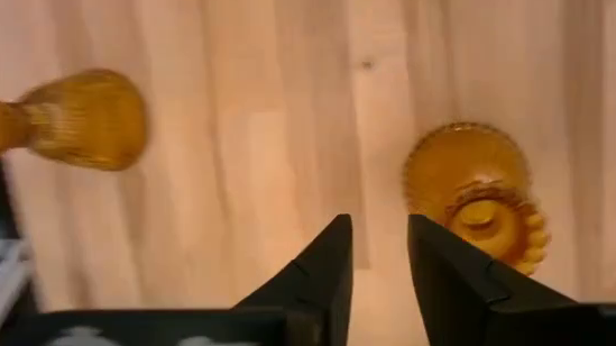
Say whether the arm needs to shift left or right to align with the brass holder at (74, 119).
Pretty sure it's left.

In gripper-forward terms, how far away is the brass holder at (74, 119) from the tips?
11.2 centimetres in the pointing direction.

